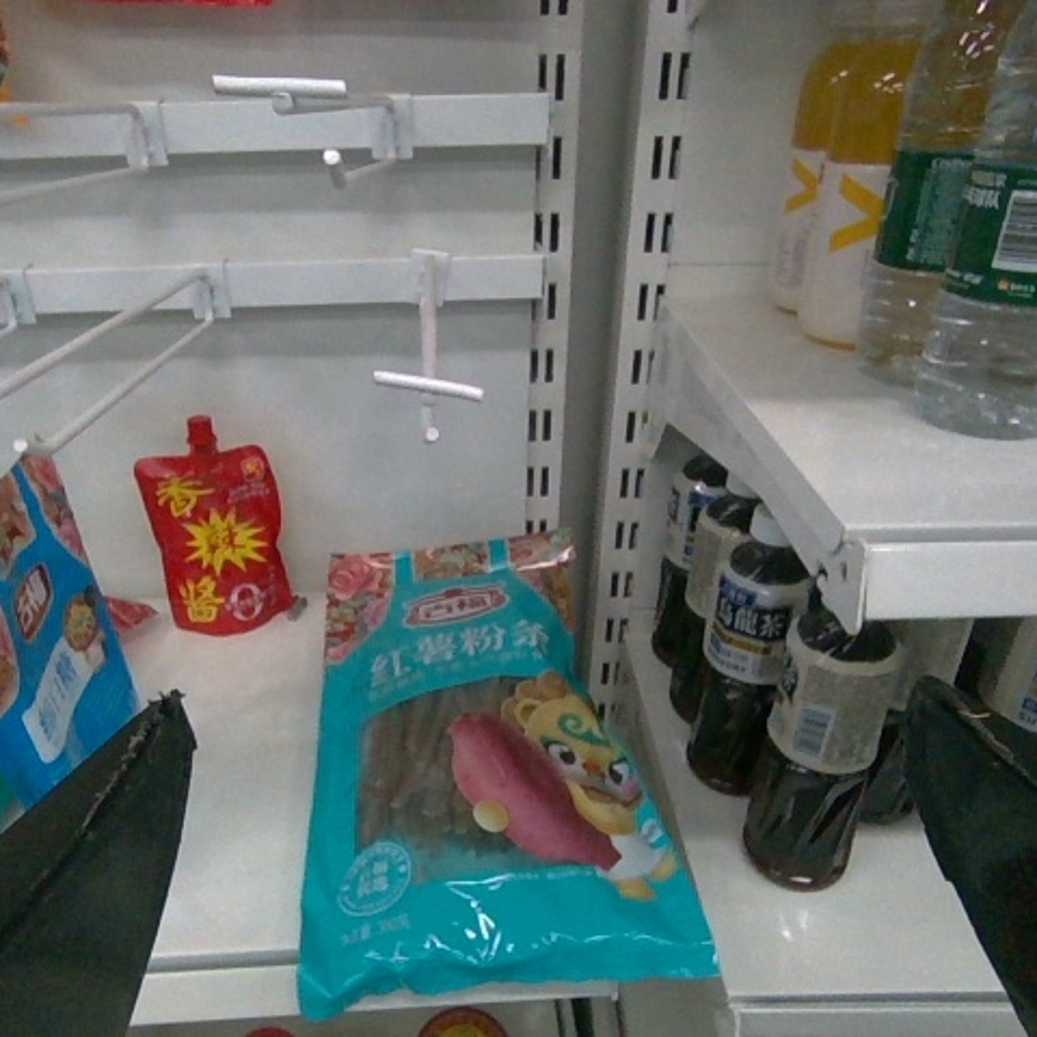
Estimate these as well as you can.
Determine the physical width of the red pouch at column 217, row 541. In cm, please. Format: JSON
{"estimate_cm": 9.5}

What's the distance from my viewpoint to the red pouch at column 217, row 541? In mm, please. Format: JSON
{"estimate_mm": 654}

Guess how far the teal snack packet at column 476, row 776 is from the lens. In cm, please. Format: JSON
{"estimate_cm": 48.4}

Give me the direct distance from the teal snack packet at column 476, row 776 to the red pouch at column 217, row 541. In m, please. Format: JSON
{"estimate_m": 0.288}

